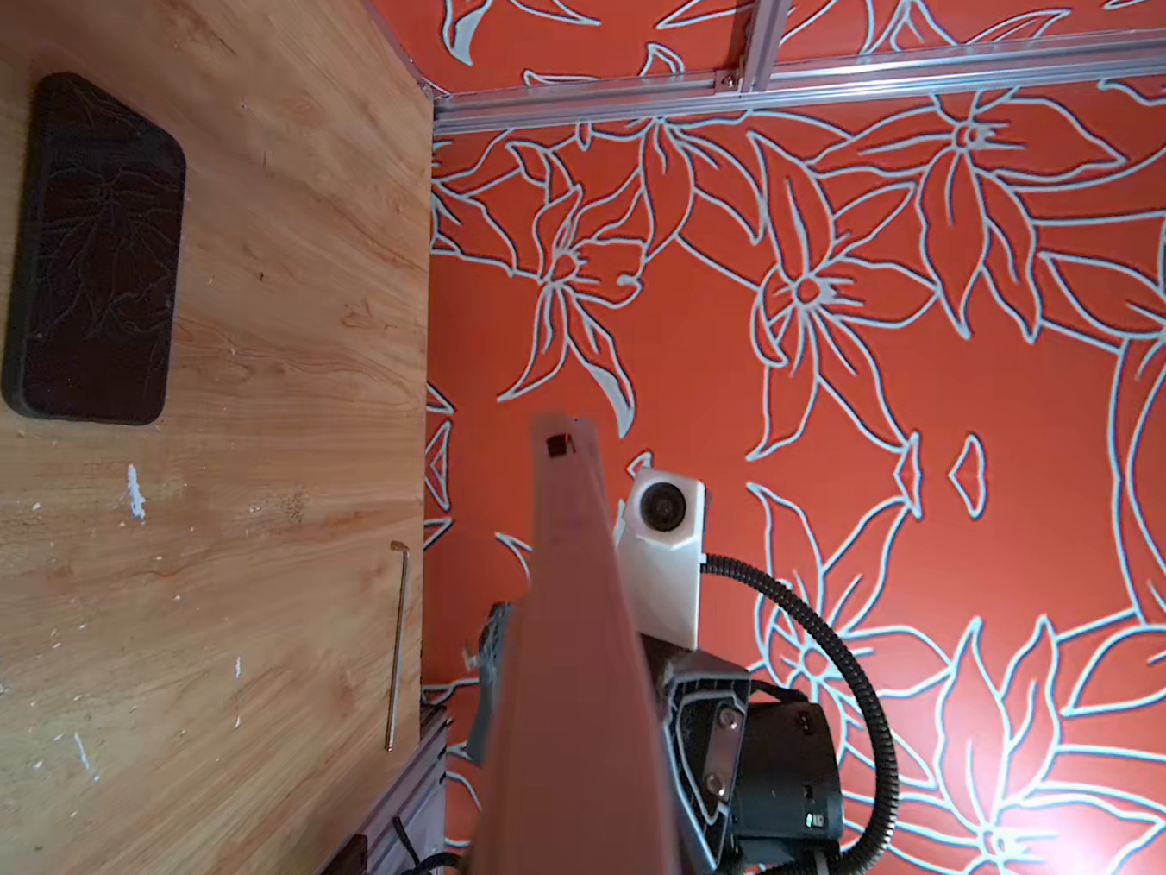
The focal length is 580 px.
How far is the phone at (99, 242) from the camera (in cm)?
26.8
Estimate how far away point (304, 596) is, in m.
0.454
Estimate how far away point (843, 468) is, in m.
0.679
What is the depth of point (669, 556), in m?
0.268
